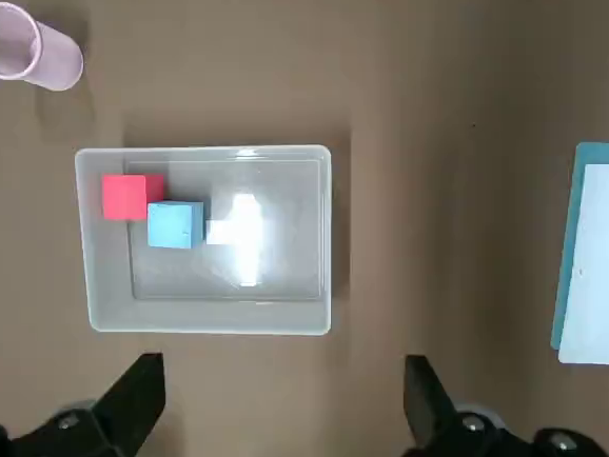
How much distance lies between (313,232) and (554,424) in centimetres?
48.3

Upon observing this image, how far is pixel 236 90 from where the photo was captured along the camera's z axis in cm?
58.8

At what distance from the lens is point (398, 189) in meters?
0.592

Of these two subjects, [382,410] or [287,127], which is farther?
[382,410]

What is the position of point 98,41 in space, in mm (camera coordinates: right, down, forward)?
(-298, -271, 590)

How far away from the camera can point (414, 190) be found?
591mm

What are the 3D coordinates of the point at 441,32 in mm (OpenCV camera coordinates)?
(189, -271, 558)

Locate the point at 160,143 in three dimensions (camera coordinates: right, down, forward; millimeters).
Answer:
(-213, -126, 605)

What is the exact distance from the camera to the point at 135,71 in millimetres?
593

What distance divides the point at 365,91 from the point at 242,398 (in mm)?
509

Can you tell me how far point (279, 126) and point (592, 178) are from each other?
45.1cm

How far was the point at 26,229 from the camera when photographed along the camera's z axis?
63.6 centimetres

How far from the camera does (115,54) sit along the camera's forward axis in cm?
59.1

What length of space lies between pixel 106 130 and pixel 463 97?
519 mm

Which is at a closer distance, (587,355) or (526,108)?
(526,108)

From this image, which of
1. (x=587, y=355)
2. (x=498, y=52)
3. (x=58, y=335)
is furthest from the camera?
(x=58, y=335)

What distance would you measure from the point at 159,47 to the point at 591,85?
608 mm

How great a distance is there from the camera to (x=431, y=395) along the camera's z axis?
11.0 cm

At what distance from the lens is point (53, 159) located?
61.9 centimetres

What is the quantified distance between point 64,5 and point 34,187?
271 mm

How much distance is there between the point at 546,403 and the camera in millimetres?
623

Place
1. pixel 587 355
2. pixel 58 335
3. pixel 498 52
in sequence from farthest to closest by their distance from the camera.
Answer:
pixel 58 335, pixel 587 355, pixel 498 52

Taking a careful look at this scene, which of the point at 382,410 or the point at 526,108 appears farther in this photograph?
the point at 382,410
